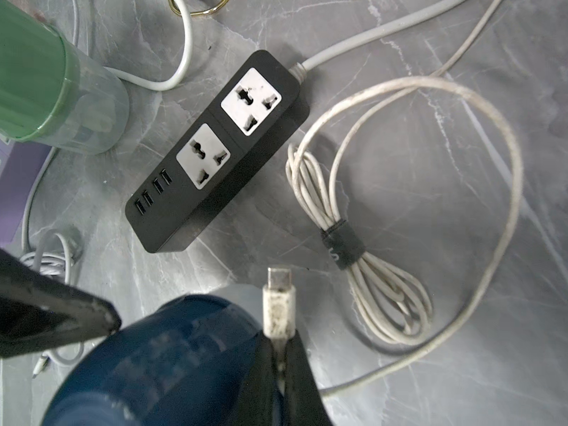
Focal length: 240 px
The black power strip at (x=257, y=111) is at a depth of 16.4 cm.
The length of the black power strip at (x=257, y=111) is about 15.8 cm.
